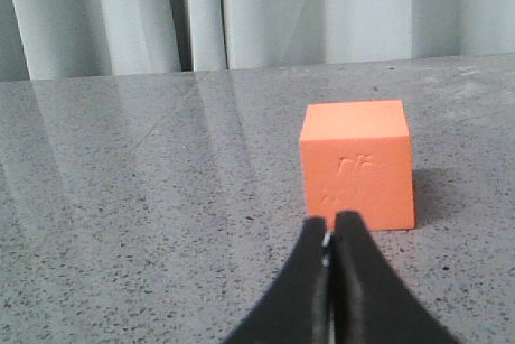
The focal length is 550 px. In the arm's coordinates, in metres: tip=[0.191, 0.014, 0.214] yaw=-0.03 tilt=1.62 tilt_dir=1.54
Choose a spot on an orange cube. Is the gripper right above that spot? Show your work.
Orange cube: pixel (357, 167)
Spot straight below the gripper: below the picture
Gap right in the picture ≈ 0.005 m
Gap up in the picture ≈ 0.179 m
Picture right, in the arm's axes = (cos(yaw), sin(yaw)) = (cos(-0.03), sin(-0.03)) = (1.000, -0.030)
Picture up, in the arm's axes = (-sin(yaw), cos(yaw)) = (0.030, 1.000)
Move = gap right × picture right + gap up × picture up = 0.005 × (1.000, -0.030) + 0.179 × (0.030, 1.000) = (0.010, 0.179) m
Goal = tip + move = (0.191, 0.014) + (0.010, 0.179) = (0.201, 0.193) m
Distance to move = √(0.010² + 0.179²) = 0.179 m
Lined up (within 0.02 m)? 0.179 ≥ 0.02, so no
